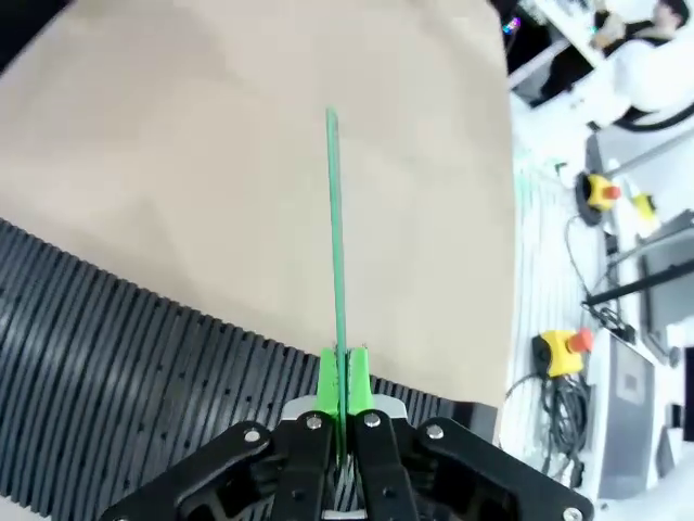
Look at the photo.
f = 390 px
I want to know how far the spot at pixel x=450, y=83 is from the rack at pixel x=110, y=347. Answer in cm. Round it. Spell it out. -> Fifty-three centimetres
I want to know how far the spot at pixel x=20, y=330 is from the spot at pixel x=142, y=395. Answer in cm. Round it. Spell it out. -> Ten centimetres
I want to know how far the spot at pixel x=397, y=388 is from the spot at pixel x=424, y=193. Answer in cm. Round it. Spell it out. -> Twenty-one centimetres
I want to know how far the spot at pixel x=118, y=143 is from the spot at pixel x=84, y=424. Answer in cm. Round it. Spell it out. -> Twenty-two centimetres
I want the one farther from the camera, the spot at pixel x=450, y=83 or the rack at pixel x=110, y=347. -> The spot at pixel x=450, y=83
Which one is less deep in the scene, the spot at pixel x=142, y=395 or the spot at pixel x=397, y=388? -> The spot at pixel x=142, y=395
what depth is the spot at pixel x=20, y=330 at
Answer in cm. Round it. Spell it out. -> Nineteen centimetres
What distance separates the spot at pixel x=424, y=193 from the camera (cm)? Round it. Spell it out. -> Forty-two centimetres
